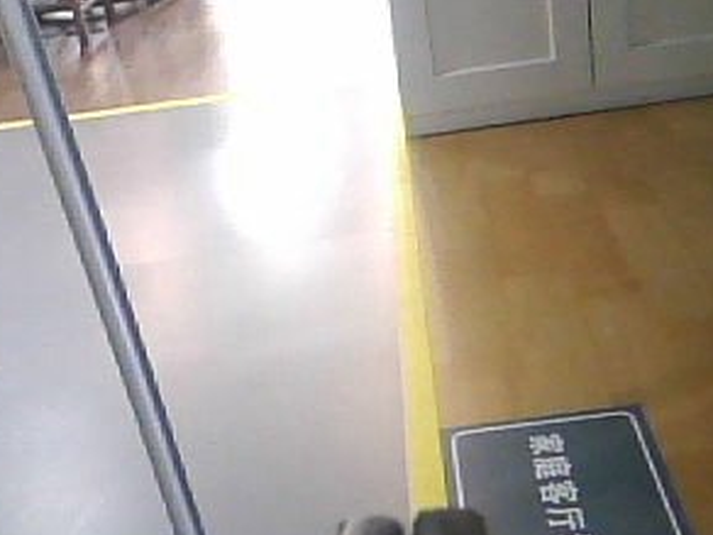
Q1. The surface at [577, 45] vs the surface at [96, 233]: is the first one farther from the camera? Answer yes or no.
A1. yes

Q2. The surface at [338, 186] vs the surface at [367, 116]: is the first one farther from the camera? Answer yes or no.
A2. no

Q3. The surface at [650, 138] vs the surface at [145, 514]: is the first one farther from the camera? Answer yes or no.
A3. yes

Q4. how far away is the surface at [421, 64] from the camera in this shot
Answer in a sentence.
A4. The distance from the camera to the surface at [421, 64] is 293 cm.

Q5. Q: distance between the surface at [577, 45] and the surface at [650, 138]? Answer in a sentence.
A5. Taking depth into account, the surface at [577, 45] and the surface at [650, 138] are 33 cm apart.

